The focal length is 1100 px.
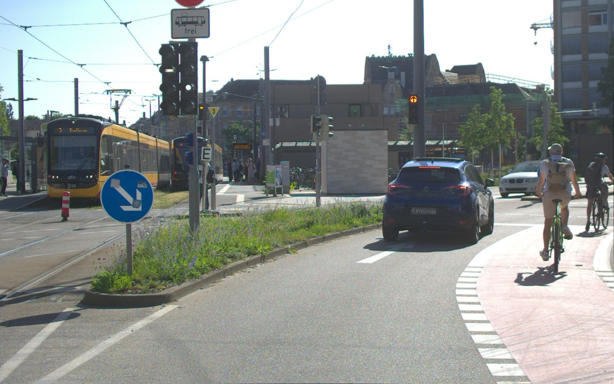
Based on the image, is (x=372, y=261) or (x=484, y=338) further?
(x=372, y=261)

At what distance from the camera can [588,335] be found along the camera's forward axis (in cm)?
1005

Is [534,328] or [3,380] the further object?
[534,328]

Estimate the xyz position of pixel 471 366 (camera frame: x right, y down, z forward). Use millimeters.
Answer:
(1306, 1394, 8615)

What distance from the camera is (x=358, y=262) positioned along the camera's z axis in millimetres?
16698

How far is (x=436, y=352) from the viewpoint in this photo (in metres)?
9.07

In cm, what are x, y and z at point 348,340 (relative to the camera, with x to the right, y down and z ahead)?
(39, 134, 971)

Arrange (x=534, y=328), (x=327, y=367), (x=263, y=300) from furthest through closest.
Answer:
(x=263, y=300)
(x=534, y=328)
(x=327, y=367)

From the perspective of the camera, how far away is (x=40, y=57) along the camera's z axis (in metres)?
44.4

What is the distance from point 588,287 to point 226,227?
7.27m

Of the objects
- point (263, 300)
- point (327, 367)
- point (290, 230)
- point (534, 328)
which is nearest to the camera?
point (327, 367)

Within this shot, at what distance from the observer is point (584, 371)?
822 cm

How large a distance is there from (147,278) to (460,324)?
396 cm

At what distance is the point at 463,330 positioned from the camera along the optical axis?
406 inches

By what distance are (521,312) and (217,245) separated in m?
6.00

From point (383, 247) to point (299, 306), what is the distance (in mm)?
7904

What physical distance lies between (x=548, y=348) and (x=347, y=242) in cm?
1124

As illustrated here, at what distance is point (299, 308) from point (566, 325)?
9.13ft

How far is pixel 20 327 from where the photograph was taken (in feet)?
33.5

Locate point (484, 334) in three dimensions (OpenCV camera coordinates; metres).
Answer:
(1.67, 1.35, 10.15)

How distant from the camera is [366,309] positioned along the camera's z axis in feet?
38.1

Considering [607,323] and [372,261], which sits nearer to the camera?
[607,323]

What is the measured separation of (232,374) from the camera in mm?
8187
